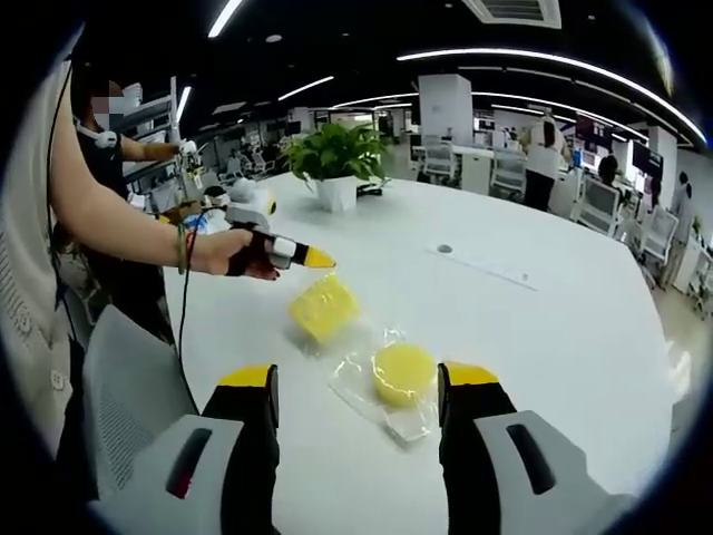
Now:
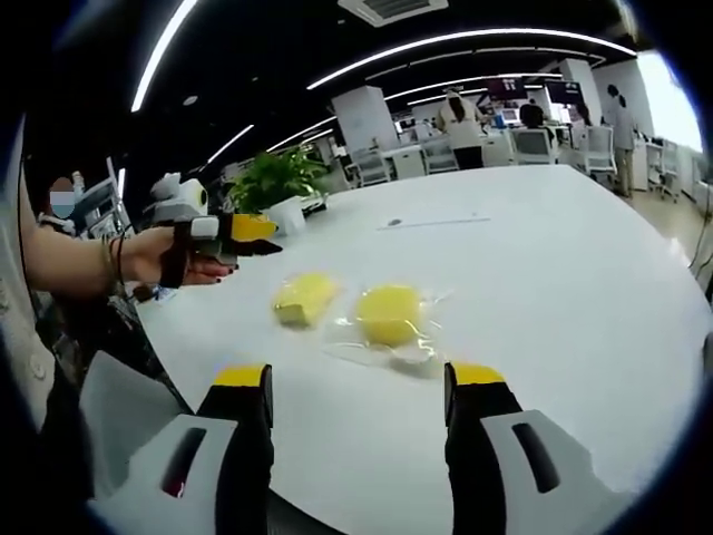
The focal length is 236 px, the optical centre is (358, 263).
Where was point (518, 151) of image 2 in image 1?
[585, 198]
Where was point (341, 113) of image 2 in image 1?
[424, 92]
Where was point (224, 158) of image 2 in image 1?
[295, 100]
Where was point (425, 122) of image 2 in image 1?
[504, 130]
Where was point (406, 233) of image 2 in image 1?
[450, 268]
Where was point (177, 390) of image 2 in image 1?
[178, 354]
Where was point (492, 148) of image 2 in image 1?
[562, 185]
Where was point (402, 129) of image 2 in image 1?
[479, 128]
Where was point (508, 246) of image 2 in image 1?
[541, 337]
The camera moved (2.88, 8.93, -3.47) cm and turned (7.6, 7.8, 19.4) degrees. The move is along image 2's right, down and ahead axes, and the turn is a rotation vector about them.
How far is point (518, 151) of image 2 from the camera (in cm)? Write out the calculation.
Match in image 1: (585, 198)
Lens distortion: too large to triangulate
Depth by eye ≈ 181.9 cm
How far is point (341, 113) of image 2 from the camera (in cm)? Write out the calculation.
Match in image 1: (424, 92)
Lens distortion: too large to triangulate
Depth by eye ≈ 488.3 cm
